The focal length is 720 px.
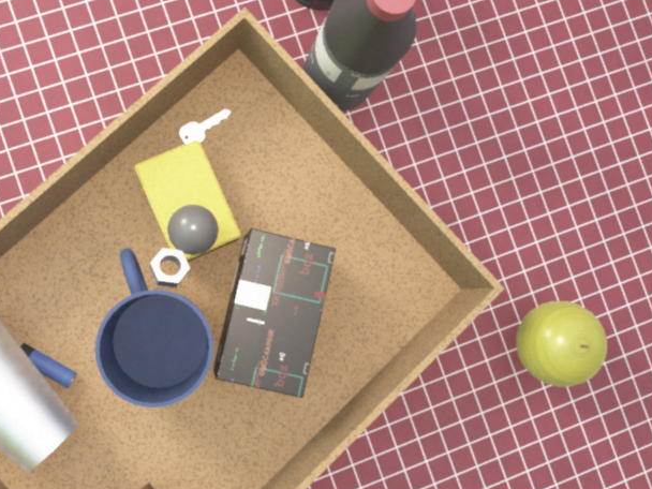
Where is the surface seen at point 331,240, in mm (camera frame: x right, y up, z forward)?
(5, 3, 631)

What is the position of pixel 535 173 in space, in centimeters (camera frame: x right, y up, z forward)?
(19.1, 6.5, 67.3)

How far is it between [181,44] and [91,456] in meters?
0.357

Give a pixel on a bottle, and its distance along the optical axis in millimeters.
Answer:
(361, 41), 503 millimeters

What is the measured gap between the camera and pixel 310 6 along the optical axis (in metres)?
0.635

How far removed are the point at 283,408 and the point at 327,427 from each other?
40mm

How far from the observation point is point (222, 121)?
0.621 m

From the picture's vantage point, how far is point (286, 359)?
0.541 metres

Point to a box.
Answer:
(273, 312)

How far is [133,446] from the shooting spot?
1.929ft

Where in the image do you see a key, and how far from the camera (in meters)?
[199, 129], 0.614 meters

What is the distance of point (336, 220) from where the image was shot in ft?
2.077

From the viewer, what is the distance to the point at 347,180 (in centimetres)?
63.8

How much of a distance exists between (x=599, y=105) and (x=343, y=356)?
33.5 cm

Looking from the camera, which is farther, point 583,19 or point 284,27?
point 583,19

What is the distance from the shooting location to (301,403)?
2.021ft

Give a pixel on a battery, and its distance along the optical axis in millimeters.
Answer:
(49, 367), 567 millimeters

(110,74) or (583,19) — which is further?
(583,19)

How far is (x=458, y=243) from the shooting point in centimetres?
57.6

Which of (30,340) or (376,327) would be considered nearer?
(30,340)

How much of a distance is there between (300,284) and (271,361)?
6.2cm
